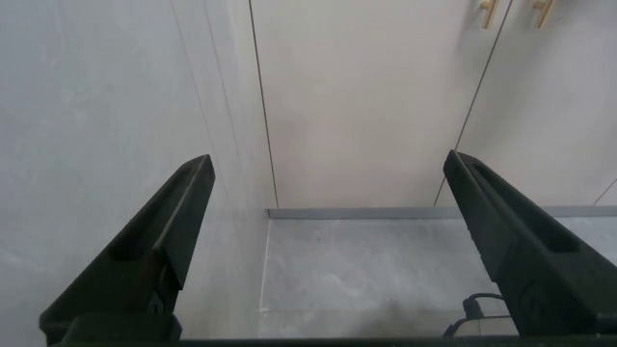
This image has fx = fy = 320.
Range to the point at 244,194? Reply in plain English. I'd say 55.4cm.
Range to the point at 594,216? Reply in plain English. I'd say 89.0cm.
Range to the point at 281,297? Reply in plain English. I'd say 73.8cm.
Range to the point at 606,193? Reply in plain English. I'd say 79.2cm.
Range to the point at 483,112? Reply in plain English. I'd say 60.6cm.
Range to the point at 372,52? Reply in plain English. I'd say 51.8cm.
So how far away from us is the point at 232,263 in this picture? Reply in plain English. Looks like 47.5cm.
